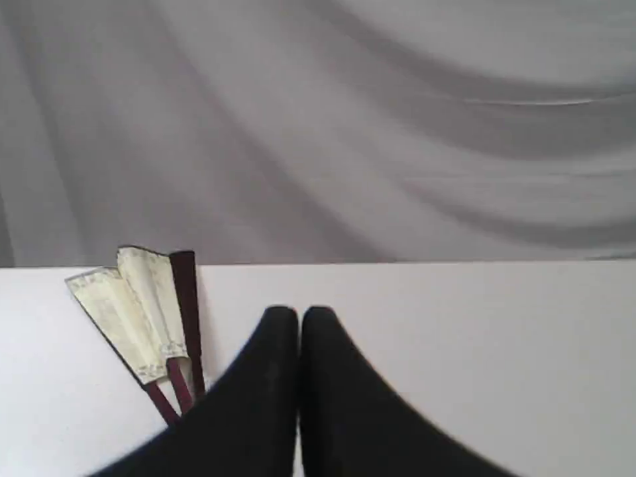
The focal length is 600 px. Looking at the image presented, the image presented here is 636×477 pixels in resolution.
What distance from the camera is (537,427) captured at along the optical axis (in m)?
0.51

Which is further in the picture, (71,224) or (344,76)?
(71,224)

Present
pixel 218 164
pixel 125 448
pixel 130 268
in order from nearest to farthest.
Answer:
1. pixel 125 448
2. pixel 130 268
3. pixel 218 164

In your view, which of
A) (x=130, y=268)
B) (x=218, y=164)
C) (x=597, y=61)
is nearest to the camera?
(x=130, y=268)

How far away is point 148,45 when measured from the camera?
4.054ft

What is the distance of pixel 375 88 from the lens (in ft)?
4.13

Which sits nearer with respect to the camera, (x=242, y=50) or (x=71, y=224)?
(x=242, y=50)

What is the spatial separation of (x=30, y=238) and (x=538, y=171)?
1264 millimetres

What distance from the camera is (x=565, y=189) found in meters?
1.37

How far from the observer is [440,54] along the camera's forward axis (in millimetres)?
1210

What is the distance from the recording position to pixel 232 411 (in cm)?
7.7

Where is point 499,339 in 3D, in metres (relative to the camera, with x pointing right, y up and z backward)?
(0.173, -0.096, -0.588)

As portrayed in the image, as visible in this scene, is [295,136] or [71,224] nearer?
[295,136]

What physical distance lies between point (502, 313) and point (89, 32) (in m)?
1.03

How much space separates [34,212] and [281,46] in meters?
0.78

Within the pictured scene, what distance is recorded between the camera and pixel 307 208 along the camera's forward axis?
1447mm

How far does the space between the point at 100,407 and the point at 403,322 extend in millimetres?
295

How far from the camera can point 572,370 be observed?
1.819 feet

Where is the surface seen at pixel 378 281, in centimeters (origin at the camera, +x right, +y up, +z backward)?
(6.6, -4.7, -66.5)

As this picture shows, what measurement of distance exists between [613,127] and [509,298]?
0.82 meters

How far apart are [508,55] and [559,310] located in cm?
74.6

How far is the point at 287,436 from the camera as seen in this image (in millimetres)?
76

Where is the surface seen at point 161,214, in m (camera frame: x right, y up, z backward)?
(-0.392, 0.060, -1.487)
